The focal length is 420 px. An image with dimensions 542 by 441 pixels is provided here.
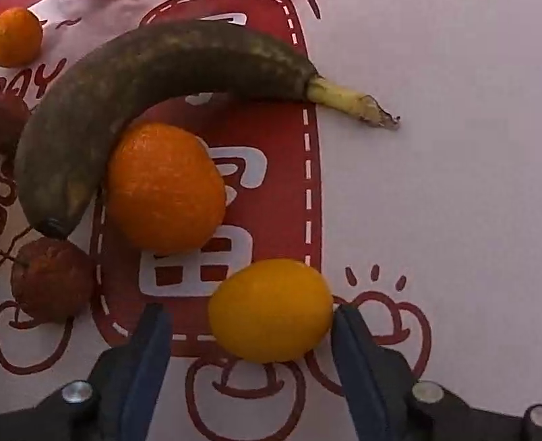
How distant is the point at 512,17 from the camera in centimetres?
19.1

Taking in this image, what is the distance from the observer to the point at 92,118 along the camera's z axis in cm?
11.6

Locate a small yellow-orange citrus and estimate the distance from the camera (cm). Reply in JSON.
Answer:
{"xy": [270, 309], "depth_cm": 11.2}

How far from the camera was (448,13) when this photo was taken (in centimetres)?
19.5

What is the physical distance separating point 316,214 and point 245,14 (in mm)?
131

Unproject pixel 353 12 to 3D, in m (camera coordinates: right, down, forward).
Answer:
(0.046, -0.113, 0.202)

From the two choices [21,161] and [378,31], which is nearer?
[21,161]

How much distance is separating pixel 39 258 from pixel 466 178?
164 mm

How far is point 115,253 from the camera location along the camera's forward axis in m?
0.15

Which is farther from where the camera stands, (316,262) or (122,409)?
(316,262)

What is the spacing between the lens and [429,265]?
139 mm

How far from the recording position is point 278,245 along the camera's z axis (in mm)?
149

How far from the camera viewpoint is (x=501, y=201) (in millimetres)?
145

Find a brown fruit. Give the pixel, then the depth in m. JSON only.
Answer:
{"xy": [50, 279], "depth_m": 0.128}

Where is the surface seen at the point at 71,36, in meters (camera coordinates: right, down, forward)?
(-0.131, -0.121, 0.228)

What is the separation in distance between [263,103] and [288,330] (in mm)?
107

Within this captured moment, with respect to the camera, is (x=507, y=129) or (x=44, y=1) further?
(x=44, y=1)

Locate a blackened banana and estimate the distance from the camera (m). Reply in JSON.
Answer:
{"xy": [155, 91], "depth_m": 0.136}

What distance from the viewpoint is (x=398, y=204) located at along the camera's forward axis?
150 millimetres

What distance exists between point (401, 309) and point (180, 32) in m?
0.13
